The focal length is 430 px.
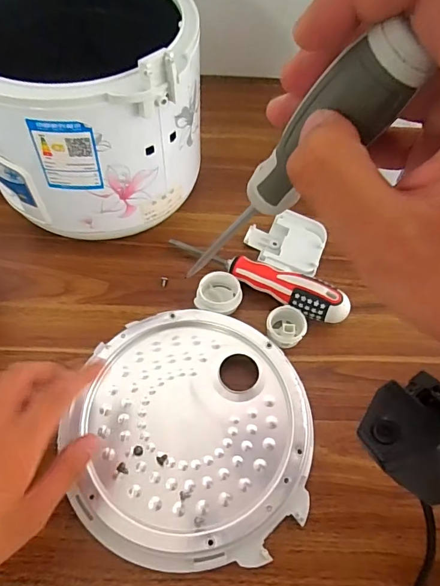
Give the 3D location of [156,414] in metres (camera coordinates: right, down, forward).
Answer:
(-0.051, 0.097, 0.339)

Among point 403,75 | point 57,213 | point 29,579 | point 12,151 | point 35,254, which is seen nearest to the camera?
point 403,75

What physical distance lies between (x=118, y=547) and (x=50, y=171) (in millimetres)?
286

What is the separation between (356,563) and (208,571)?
0.10 meters

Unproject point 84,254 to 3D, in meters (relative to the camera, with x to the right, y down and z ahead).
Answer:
(-0.138, -0.039, 0.435)

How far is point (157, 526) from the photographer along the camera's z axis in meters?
0.30

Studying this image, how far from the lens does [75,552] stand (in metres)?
0.30

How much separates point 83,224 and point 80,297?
0.07 meters

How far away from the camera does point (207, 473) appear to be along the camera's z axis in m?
0.32

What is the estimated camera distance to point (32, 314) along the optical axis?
394 millimetres

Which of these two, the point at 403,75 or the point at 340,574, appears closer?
the point at 403,75

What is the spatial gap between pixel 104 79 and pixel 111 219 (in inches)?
4.95

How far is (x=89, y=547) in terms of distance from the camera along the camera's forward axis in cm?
30.3

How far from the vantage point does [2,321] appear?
1.274ft

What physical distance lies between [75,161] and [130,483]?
246 millimetres

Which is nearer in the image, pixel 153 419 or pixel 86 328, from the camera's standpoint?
pixel 153 419

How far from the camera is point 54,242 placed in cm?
44.3

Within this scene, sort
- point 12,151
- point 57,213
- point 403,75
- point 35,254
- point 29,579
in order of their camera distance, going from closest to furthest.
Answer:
point 403,75
point 29,579
point 12,151
point 57,213
point 35,254

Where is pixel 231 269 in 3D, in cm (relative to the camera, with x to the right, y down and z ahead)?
(1.1, -2.2, 41.0)

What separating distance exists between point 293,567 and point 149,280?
0.27 m

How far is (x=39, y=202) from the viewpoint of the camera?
0.37 metres

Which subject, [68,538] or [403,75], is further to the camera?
[68,538]

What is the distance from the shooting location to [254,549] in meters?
0.30
